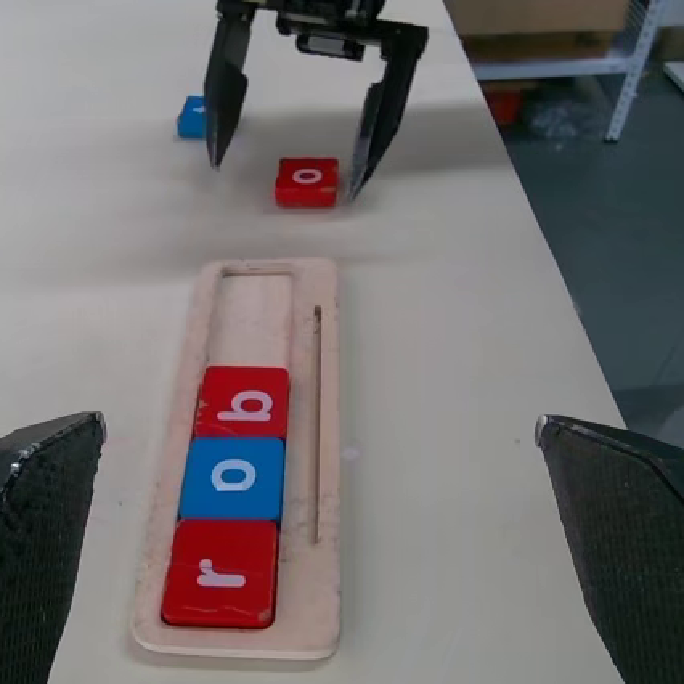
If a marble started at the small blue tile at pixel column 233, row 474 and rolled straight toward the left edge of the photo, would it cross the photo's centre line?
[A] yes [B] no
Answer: B
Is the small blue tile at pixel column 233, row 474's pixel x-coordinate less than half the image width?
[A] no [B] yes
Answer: B
